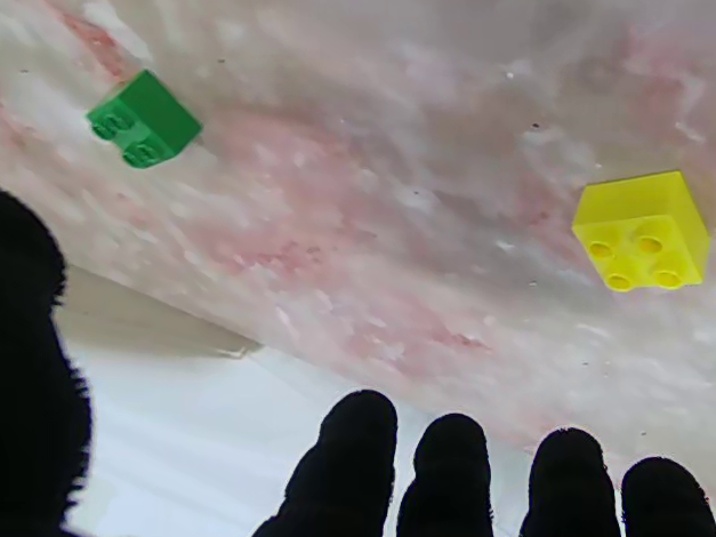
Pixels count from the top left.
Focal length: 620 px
the yellow brick width estimate - 3.8 cm.
